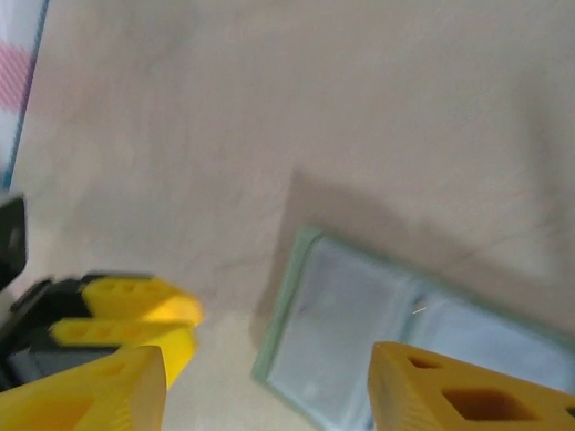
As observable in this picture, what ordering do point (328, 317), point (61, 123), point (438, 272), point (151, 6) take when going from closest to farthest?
point (438, 272)
point (328, 317)
point (151, 6)
point (61, 123)

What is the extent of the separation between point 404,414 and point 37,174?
555mm

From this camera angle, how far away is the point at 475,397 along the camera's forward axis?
0.07m

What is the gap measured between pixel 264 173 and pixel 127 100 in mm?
194

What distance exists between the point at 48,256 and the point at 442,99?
447 millimetres

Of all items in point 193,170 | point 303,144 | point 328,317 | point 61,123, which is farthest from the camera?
point 61,123

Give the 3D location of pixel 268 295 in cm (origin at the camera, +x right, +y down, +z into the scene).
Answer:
(-1.2, 5.1, 28.2)

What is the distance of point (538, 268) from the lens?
19.4cm

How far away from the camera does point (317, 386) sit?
24.5 cm

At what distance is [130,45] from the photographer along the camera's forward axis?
0.41 meters

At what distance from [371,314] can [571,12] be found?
0.16 meters

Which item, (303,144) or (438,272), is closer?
(438,272)

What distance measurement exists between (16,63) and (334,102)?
0.55 meters

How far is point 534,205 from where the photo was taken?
0.20 metres

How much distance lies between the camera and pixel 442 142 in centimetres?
22.3

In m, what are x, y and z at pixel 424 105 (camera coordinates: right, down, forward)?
(0.071, -0.057, 0.229)

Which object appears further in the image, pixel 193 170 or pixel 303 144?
pixel 193 170

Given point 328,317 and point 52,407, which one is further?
point 328,317

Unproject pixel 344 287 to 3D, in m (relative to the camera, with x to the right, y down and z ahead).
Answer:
(0.030, 0.039, 0.239)

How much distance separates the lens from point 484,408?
75 mm

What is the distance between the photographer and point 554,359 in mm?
182

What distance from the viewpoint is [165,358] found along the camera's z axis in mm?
195

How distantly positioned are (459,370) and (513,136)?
0.16 m
